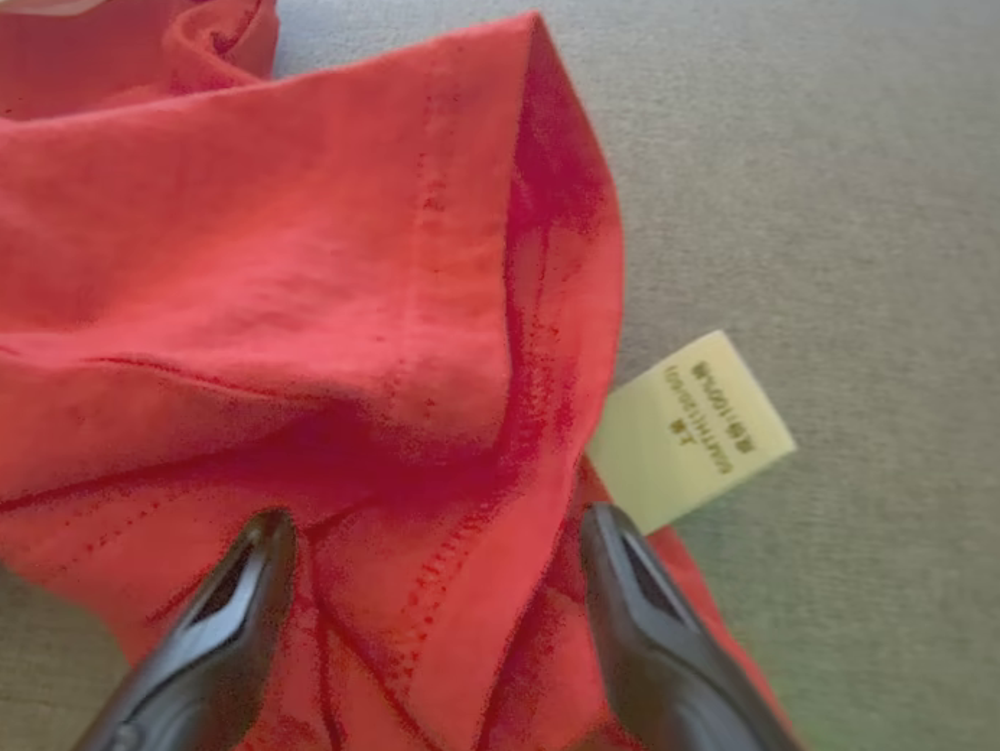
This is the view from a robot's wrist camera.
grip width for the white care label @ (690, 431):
0.030 meters
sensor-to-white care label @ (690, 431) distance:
0.123 meters
